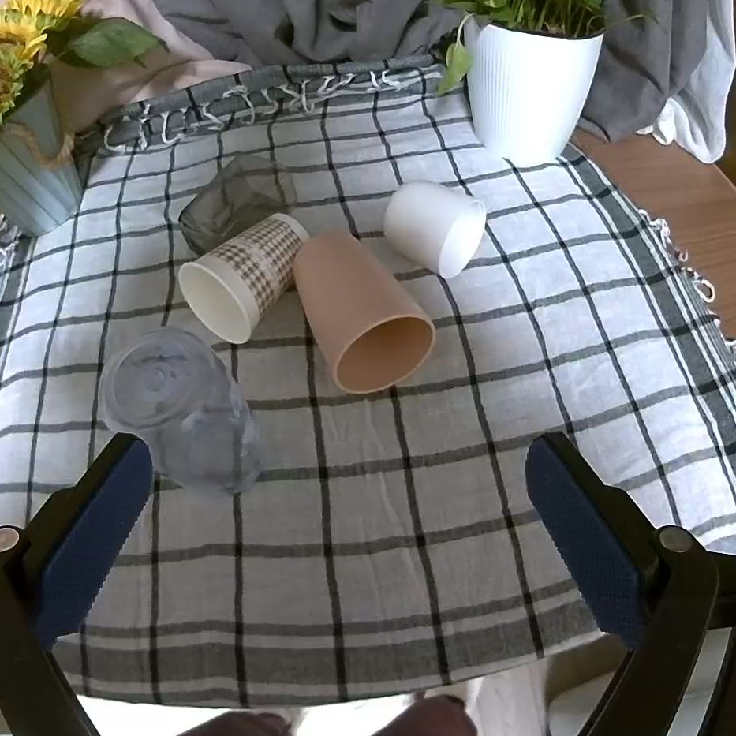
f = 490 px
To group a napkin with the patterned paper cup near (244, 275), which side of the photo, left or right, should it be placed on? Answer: left
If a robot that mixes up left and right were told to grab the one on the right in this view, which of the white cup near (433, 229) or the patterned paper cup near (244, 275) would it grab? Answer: the patterned paper cup
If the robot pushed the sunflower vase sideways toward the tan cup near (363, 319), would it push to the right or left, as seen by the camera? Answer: right
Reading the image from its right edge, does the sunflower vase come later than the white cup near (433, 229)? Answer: yes
